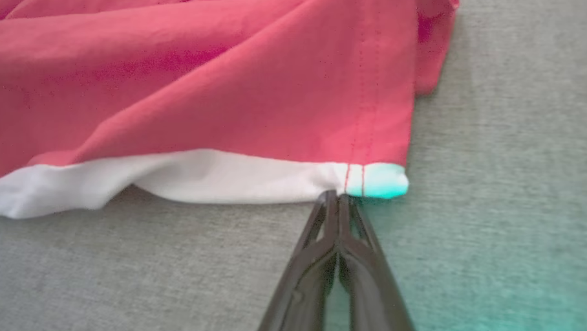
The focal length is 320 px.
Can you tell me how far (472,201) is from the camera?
8.9 cm

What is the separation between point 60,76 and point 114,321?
3.78 inches

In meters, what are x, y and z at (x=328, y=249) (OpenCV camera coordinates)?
(0.009, 0.020, 0.077)

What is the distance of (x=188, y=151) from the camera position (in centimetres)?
12.0

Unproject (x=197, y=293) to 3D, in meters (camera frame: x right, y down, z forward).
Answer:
(-0.030, 0.040, 0.102)

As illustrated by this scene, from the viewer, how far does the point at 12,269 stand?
135mm

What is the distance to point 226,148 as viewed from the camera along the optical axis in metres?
0.119

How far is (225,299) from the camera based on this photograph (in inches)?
3.85

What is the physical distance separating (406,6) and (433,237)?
0.244 ft

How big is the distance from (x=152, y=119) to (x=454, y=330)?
110 millimetres

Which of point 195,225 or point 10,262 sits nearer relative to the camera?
point 195,225

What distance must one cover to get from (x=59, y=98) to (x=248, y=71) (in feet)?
0.285

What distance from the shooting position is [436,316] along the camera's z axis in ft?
0.250

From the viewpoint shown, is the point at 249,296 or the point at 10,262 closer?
the point at 249,296

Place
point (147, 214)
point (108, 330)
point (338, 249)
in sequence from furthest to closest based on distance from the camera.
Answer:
1. point (147, 214)
2. point (108, 330)
3. point (338, 249)

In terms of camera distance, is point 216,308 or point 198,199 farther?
point 198,199

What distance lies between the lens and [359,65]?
0.107m

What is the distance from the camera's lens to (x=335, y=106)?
0.110 m

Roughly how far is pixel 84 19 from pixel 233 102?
0.086m

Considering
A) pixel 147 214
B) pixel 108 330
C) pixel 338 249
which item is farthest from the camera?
pixel 147 214

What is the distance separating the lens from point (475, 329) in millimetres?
72

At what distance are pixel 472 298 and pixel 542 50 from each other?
102mm

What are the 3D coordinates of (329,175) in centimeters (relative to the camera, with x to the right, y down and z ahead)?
(1.2, 0.3, 10.3)
